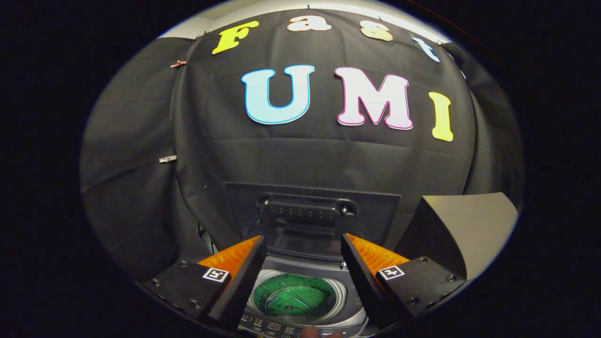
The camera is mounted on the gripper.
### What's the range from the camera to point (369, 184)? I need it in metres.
0.647 metres.

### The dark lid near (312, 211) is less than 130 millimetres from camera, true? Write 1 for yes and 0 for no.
0

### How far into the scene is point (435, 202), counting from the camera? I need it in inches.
7.7 inches.

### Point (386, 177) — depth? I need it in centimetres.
63.2 centimetres.

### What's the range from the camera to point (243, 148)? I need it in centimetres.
64.3 centimetres.

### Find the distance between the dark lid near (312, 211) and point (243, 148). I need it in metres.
0.510 metres.

